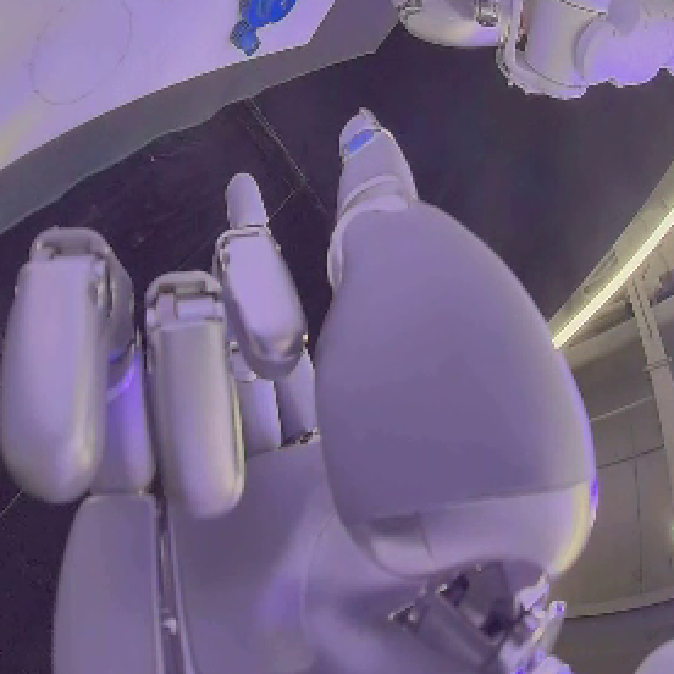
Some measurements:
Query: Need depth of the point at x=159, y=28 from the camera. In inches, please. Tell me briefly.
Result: The point at x=159, y=28 is at a depth of 6.3 inches.
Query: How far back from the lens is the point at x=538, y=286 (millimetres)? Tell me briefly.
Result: Relative to the camera, the point at x=538, y=286 sits at a depth of 923 millimetres.
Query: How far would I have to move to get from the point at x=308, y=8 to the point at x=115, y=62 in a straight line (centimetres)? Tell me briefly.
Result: distance from the point at x=308, y=8 to the point at x=115, y=62 is roughly 22.8 centimetres
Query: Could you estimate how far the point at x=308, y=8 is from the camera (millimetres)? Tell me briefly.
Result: Along the camera's viewing axis, the point at x=308, y=8 is 282 millimetres out.
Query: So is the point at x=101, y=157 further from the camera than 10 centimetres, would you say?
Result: Yes
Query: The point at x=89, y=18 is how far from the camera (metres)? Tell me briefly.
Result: Along the camera's viewing axis, the point at x=89, y=18 is 0.111 metres out.
